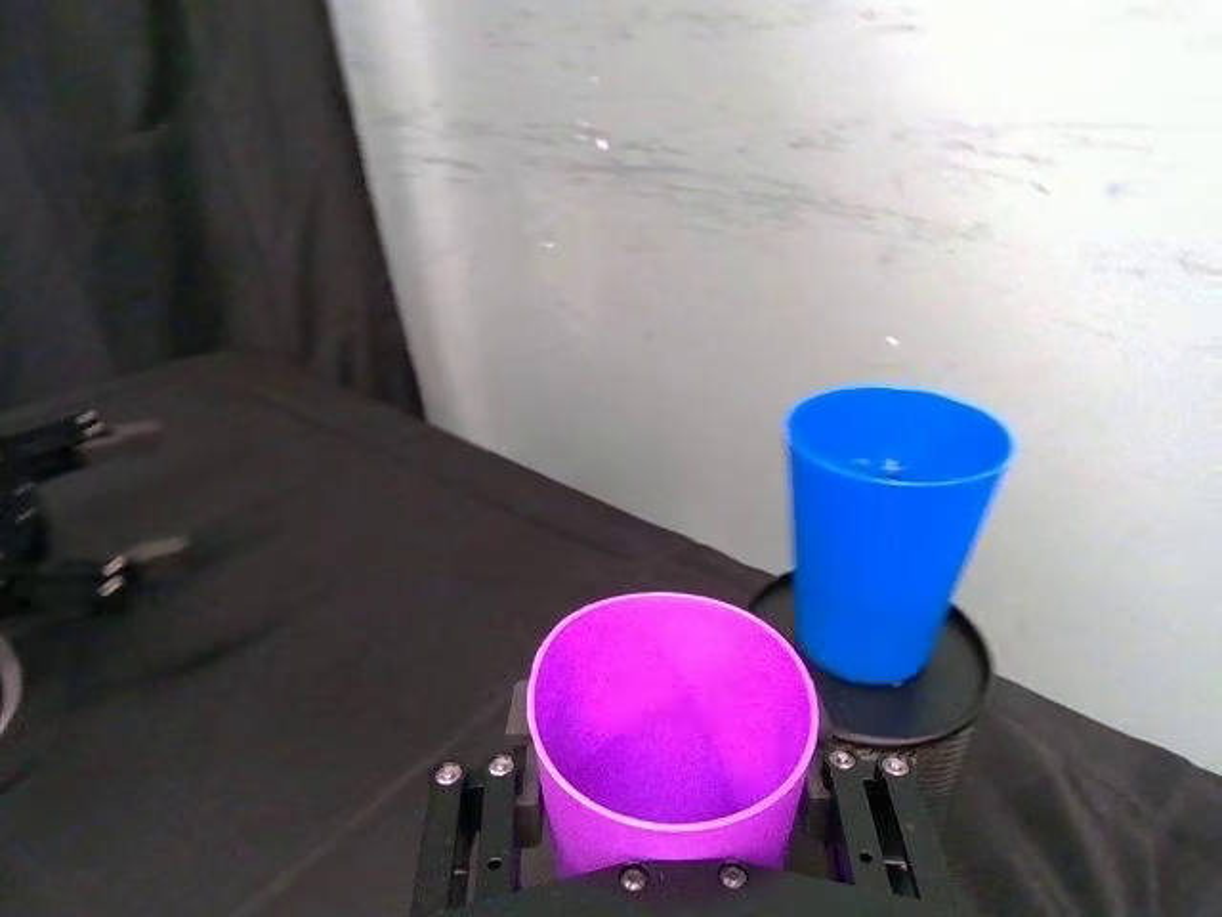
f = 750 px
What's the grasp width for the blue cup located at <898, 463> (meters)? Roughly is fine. 0.05
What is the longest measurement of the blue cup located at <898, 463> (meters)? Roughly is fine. 0.10
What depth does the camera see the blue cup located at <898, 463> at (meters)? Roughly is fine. 0.26
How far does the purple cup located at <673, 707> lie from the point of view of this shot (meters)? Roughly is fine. 0.16
